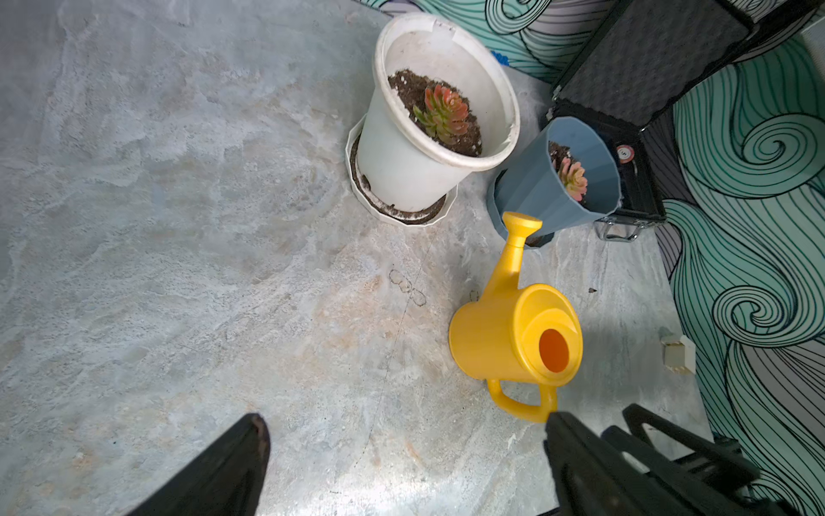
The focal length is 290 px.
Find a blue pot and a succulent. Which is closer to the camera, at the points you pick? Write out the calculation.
Blue pot: pixel (525, 190), depth ~ 39.5 cm
Succulent: pixel (442, 119), depth ~ 31.7 cm
Depths: 31.7 < 39.5
Answer: succulent
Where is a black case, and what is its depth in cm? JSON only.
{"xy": [660, 44], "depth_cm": 50.2}
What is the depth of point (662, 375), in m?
0.54
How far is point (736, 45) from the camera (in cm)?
53.7
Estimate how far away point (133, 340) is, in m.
0.25
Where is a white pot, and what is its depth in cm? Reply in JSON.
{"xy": [410, 169], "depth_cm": 30.2}
